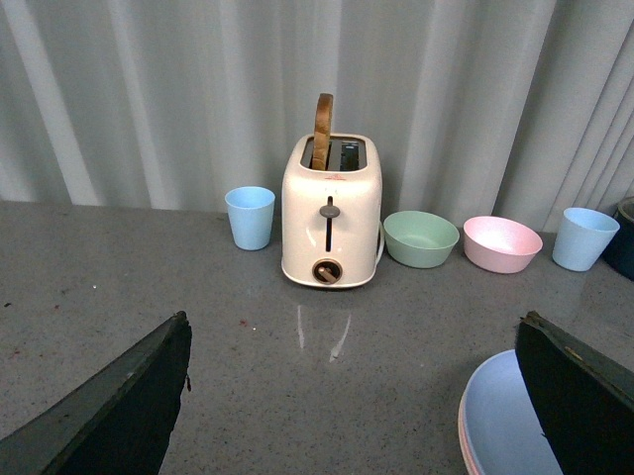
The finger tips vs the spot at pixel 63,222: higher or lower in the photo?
lower
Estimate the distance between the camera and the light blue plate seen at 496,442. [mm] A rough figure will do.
roughly 361 mm
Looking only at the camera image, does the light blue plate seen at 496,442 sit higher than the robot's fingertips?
no
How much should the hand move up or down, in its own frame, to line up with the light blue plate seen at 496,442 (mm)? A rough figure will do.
down 271 mm
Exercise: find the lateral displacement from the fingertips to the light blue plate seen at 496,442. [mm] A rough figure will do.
right 157 mm
